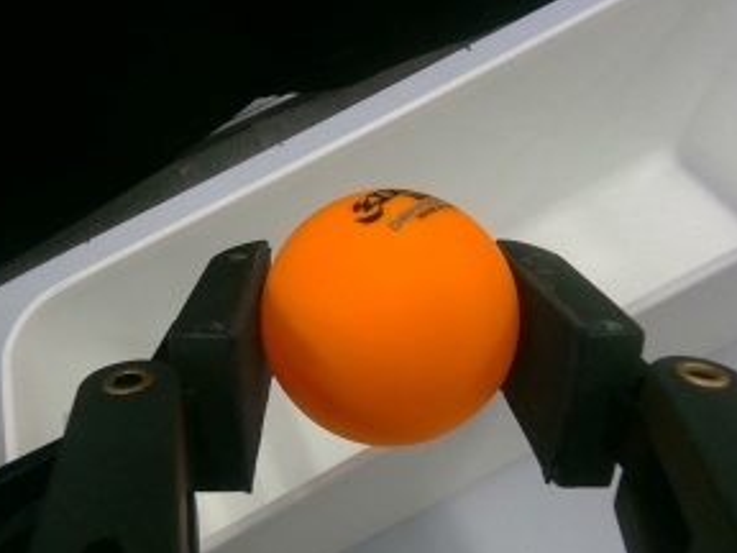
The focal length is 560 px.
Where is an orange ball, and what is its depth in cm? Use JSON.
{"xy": [390, 308], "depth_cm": 8.1}
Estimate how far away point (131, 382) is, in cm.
7.5
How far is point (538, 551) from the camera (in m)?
0.19
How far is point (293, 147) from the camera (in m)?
0.32
